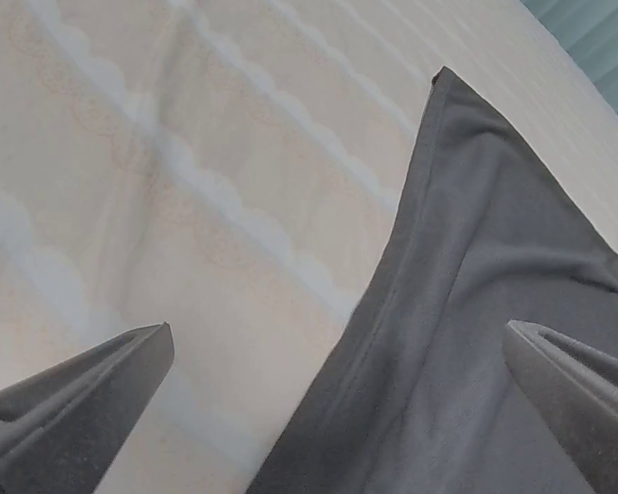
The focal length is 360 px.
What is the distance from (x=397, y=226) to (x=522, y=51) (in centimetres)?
60.3

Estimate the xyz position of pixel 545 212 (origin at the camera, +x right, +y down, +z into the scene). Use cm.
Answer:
(22.5, -2.3, 30.5)

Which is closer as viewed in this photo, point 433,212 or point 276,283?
point 276,283

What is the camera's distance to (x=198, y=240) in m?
0.15

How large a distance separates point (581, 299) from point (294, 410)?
0.30 meters

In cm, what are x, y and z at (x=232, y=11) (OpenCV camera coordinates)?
(-5.4, -15.2, 20.2)

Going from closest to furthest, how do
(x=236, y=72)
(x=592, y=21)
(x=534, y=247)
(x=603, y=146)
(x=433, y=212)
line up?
(x=236, y=72)
(x=433, y=212)
(x=534, y=247)
(x=603, y=146)
(x=592, y=21)

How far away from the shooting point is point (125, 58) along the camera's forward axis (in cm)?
15.5

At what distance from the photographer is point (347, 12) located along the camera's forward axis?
0.892ft

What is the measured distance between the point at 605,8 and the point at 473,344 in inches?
65.32

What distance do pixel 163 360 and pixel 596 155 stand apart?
2.447 ft

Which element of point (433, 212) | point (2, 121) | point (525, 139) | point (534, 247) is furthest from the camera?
point (525, 139)

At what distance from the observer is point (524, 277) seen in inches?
10.10

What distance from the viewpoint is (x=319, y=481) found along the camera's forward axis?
136 mm

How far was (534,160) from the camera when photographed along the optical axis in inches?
13.05

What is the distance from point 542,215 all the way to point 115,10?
374 millimetres

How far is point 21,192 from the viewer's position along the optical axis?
119 mm

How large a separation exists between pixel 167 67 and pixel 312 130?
0.291 ft

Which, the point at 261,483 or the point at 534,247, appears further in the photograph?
the point at 534,247

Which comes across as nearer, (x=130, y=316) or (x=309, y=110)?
(x=130, y=316)

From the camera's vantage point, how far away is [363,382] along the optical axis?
0.16 m

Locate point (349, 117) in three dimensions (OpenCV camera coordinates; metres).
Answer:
(0.026, -0.084, 0.223)

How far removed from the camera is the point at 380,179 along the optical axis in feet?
0.71
